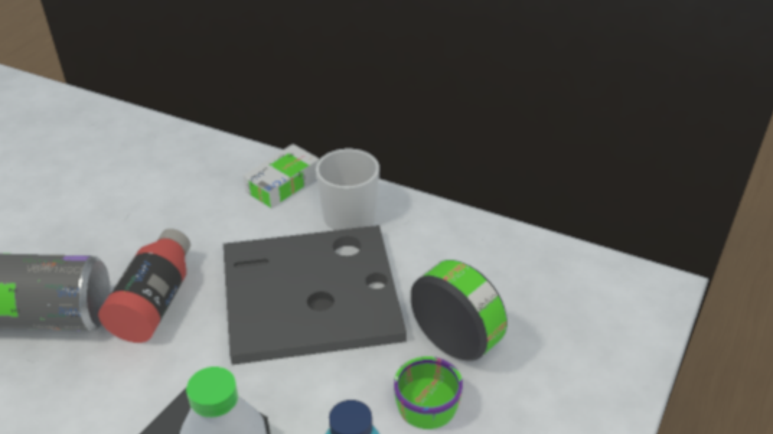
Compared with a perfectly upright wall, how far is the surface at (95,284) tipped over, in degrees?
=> 0
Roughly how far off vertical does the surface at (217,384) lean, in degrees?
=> 90
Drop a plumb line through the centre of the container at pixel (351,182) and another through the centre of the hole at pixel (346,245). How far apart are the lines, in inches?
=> 2.4
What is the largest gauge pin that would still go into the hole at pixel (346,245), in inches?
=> 1.1
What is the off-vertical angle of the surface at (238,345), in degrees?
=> 89
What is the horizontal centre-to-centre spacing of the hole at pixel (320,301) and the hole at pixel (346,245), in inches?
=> 3.0
